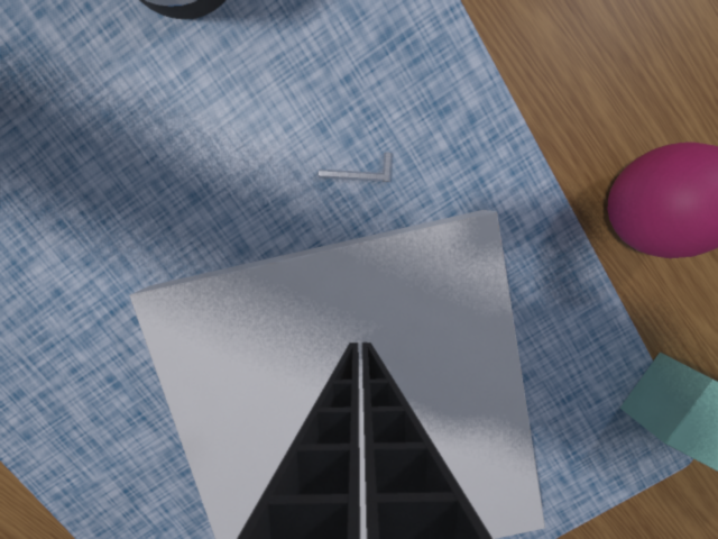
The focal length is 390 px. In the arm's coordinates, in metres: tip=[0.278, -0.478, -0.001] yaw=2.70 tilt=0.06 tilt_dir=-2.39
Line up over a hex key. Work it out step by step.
Hex key: pixel (361, 175)
Spot straight below the gripper: (356, 298)
Offset right in the image ~ 0.004 m
Offset up in the image ~ 0.064 m
Image right, in the arm's axes = (cos(yaw), sin(yaw)) = (cos(2.70), sin(2.70)) = (-0.904, 0.427)
Image up, in the arm's axes = (-sin(yaw), cos(yaw)) = (-0.427, -0.904)
Move = offset right * image right + offset up * image up = 0.004 * (-0.904, 0.427) + 0.064 * (-0.427, -0.904) = (-0.031, -0.056) m
Target = tip + move = (0.278, -0.478) + (-0.031, -0.056) = (0.247, -0.534) m
Distance to move = sqrt((-0.031)**2 + (-0.056)**2) = 0.064 m
Lined up already (within 0.02 m)? 0.064 >= 0.02, so no
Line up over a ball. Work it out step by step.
Ball: pixel (669, 201)
Spot straight below the gripper: (356, 298)
Offset right in the image ~ 0.141 m
Offset up in the image ~ 0.049 m
Image right, in the arm's axes = (cos(yaw), sin(yaw)) = (cos(2.70), sin(2.70)) = (-0.904, 0.427)
Image up, in the arm's axes = (-sin(yaw), cos(yaw)) = (-0.427, -0.904)
Move = offset right * image right + offset up * image up = 0.141 * (-0.904, 0.427) + 0.049 * (-0.427, -0.904) = (-0.148, 0.016) m
Target = tip + move = (0.278, -0.478) + (-0.148, 0.016) = (0.130, -0.462) m
Distance to move = sqrt((-0.148)**2 + 0.016**2) = 0.149 m
Lined up already (within 0.02 m)? 0.149 >= 0.02, so no
